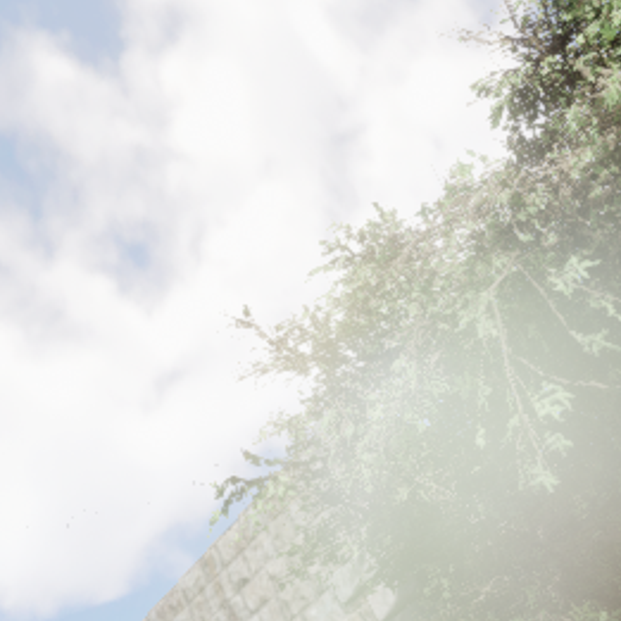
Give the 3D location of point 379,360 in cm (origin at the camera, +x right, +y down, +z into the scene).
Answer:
(73, 58, 787)

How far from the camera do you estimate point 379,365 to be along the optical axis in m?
7.45

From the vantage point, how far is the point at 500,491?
6366mm

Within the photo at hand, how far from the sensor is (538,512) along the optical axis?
6.22 meters

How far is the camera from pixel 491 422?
547cm

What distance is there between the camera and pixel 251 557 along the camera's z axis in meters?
9.80

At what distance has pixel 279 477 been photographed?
715cm

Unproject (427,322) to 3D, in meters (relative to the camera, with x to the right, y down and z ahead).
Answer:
(0.65, 0.10, 4.17)

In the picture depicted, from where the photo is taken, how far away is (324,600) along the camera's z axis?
8.67m

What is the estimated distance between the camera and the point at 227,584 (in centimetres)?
1003

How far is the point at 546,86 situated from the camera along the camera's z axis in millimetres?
7862
